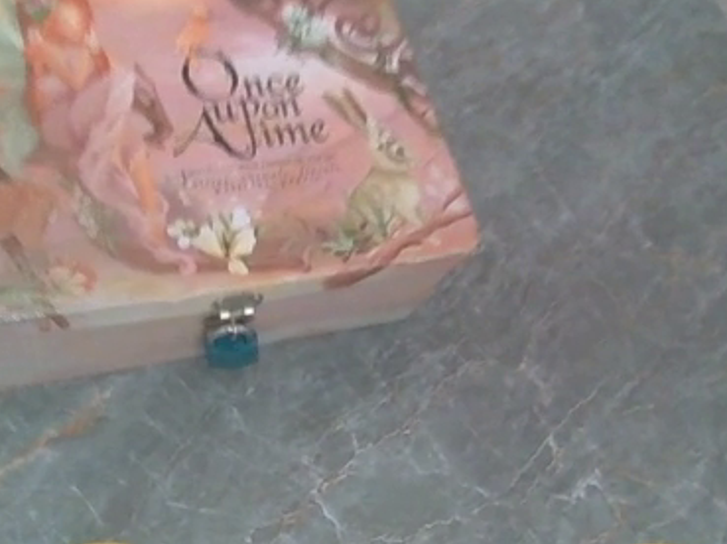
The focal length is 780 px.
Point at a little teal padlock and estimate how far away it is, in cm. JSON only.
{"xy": [231, 341], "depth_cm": 35.2}
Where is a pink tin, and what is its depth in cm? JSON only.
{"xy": [166, 162], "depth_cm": 33.5}
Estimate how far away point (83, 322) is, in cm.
30.3
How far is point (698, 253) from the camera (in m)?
0.536
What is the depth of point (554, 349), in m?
0.463
